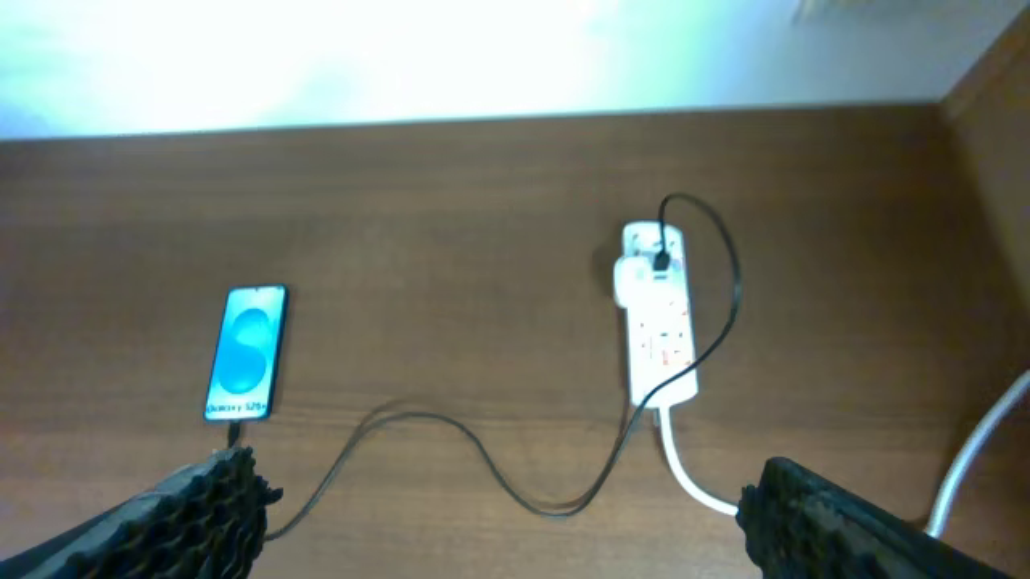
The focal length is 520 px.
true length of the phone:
6.2 inches.
